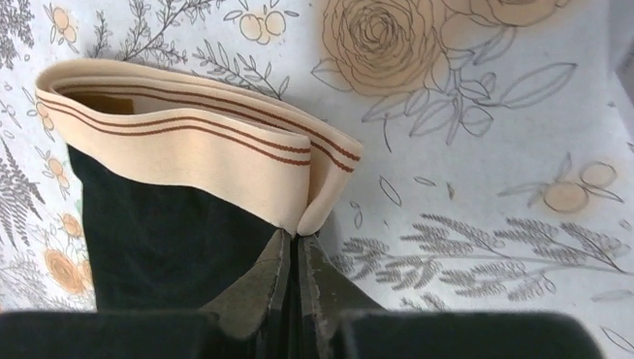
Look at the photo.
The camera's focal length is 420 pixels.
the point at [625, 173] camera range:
4.8 inches.
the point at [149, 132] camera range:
6.3 inches.
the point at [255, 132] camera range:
5.5 inches.
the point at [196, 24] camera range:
6.4 inches.
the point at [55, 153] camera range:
9.4 inches.
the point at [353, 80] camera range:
5.7 inches.
